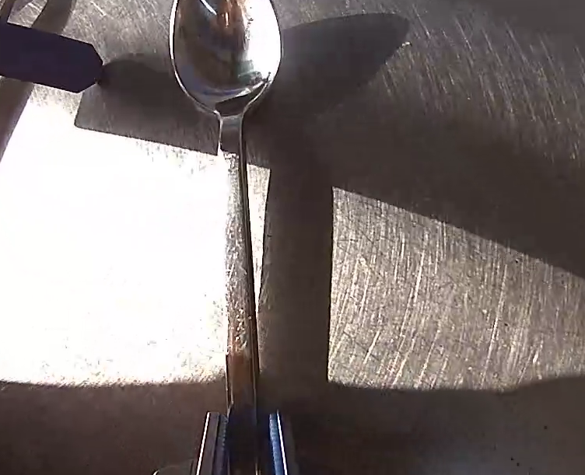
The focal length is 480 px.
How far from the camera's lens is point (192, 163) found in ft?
0.537

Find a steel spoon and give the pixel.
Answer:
[226,34]

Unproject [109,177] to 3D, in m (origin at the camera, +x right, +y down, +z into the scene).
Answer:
(-0.068, -0.024, 0.170)

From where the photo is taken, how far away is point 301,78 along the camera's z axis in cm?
16.5

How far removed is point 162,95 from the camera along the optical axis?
171 mm

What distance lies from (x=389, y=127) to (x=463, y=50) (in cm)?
4.2

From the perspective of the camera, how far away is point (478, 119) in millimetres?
154

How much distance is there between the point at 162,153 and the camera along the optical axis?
16.7cm

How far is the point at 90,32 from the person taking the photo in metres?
0.183

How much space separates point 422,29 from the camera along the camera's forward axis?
161 mm

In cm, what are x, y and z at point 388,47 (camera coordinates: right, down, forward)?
(3.5, -6.9, 16.2)

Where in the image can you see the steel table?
[516,312]

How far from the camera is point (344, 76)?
16.3cm
